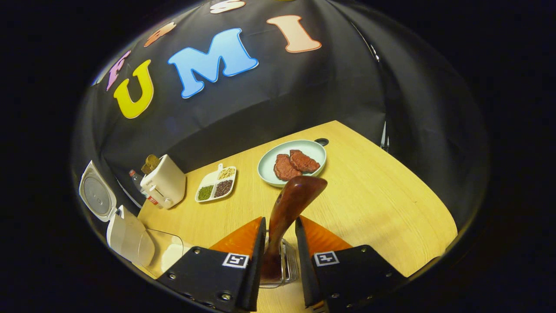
### Please tell me the depth of the spot at pixel 203,229 as seen from the camera. Give it in cm. Answer in a sentence.
The camera is separated from the spot at pixel 203,229 by 29.4 cm.

### dist the spot at pixel 297,114 to the spot at pixel 283,122? Give it in cm. Answer in a sentence.
The distance separating the spot at pixel 297,114 and the spot at pixel 283,122 is roughly 7.2 cm.

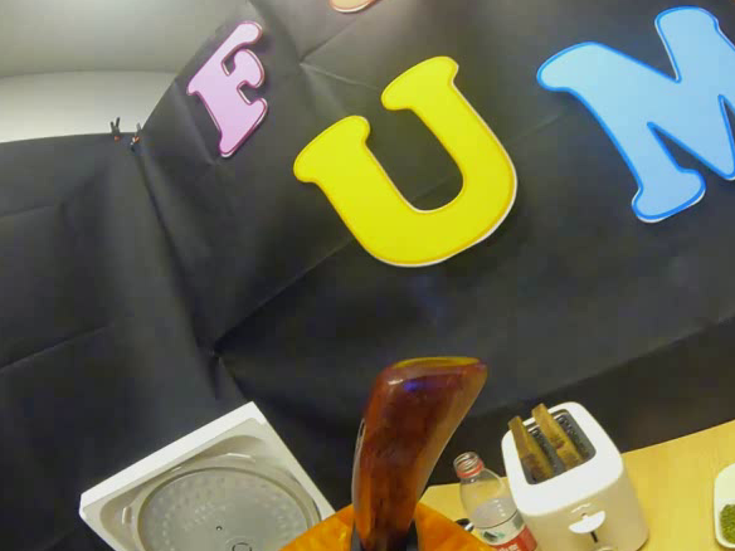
### Please tell me the depth of the spot at pixel 423,229 as seen from the camera. Give it in cm. Answer in a sentence.
The camera is separated from the spot at pixel 423,229 by 60.4 cm.

### dist the spot at pixel 705,284 to the spot at pixel 423,229? Give it in cm. Answer in a sentence.
The distance separating the spot at pixel 705,284 and the spot at pixel 423,229 is roughly 43.4 cm.

